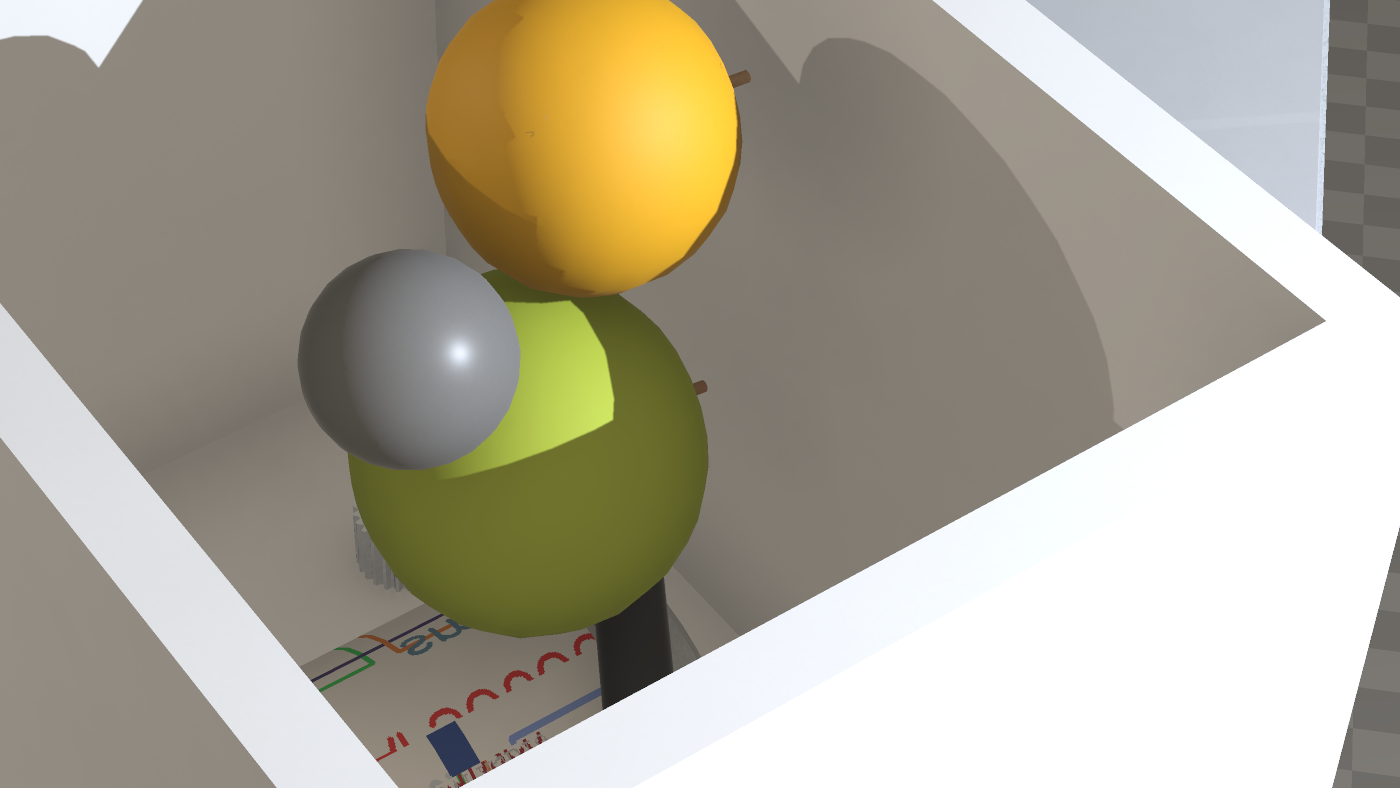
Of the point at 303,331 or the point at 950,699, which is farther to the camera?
the point at 303,331

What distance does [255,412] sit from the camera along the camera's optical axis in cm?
79.7

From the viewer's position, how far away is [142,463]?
2.569 feet

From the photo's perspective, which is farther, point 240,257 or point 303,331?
point 240,257

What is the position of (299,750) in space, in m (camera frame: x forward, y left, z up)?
(0.450, 0.056, -0.050)

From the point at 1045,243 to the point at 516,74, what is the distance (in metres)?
0.099

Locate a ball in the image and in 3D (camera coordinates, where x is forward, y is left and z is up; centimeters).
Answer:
(408, 359), at (55.9, 5.1, 0.6)

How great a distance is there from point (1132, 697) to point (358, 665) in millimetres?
188

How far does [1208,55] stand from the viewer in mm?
916

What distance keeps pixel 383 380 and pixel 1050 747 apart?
133 millimetres

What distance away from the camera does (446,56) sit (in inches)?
23.38

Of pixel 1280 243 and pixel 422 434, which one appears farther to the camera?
pixel 422 434

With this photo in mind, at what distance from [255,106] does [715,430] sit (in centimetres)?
12.9

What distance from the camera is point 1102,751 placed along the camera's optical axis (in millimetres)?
529

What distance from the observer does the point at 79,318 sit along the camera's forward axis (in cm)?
74.1

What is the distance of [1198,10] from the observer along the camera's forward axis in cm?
93.0

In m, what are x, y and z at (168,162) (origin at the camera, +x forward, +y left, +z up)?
(0.728, 0.120, 0.052)

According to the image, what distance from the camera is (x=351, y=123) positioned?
75.6 centimetres
